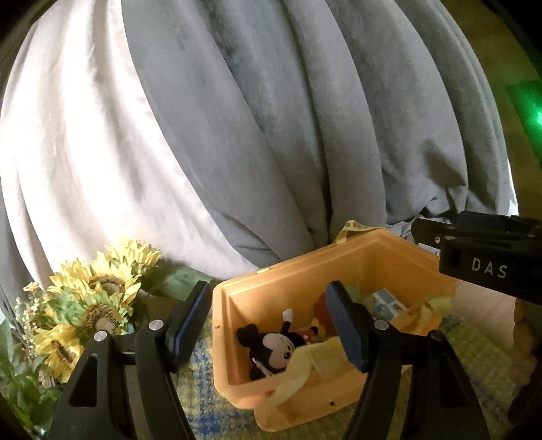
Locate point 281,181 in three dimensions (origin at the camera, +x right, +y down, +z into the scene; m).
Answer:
(0.019, -0.071, 0.303)

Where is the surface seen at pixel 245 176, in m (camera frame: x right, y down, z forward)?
(-0.032, -0.075, 0.286)

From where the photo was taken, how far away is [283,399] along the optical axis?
128 millimetres

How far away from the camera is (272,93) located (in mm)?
252

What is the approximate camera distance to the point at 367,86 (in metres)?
0.30

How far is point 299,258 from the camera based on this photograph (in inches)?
12.46

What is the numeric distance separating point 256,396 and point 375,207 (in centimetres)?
35.2

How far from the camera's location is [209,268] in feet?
1.22

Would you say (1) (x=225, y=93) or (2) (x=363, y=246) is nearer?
(1) (x=225, y=93)

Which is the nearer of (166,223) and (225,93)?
(225,93)

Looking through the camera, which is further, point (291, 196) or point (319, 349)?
point (291, 196)

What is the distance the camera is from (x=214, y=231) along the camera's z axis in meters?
0.40

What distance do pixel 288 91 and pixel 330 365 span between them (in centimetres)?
34.2

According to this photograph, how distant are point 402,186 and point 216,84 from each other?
0.39 metres

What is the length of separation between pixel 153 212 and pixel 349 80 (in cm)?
37.7

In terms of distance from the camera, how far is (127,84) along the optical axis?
24.8 cm

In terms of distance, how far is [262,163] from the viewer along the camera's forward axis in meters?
0.28
